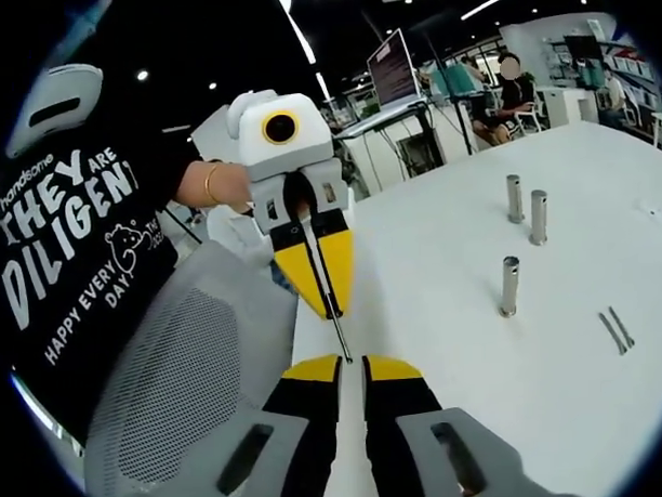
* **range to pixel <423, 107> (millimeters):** 509
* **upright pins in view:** YES
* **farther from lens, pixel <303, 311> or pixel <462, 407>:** pixel <303, 311>
